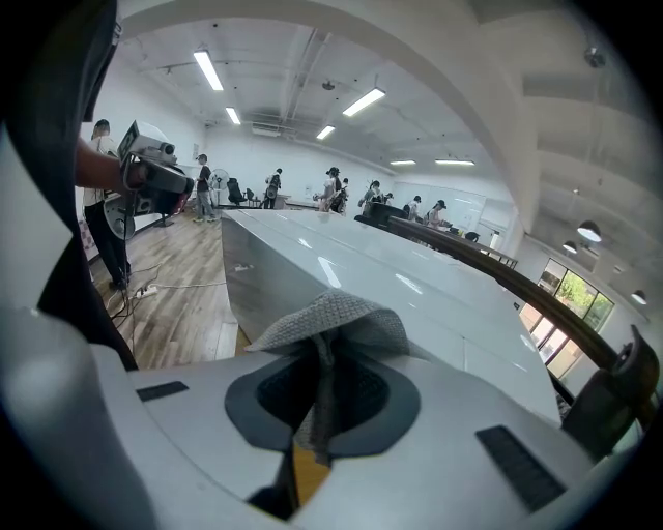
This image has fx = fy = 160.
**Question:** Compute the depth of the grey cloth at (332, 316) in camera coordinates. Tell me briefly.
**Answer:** 0.08 meters, roughly.

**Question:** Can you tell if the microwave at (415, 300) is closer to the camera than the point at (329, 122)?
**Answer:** Yes.

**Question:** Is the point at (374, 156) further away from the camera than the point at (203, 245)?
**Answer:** Yes.

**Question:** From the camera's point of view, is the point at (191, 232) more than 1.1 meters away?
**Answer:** Yes.

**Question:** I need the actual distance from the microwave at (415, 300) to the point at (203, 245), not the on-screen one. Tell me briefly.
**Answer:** Roughly 2.99 meters.

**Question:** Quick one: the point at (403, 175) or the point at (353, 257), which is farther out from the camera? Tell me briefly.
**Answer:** The point at (403, 175) is more distant.

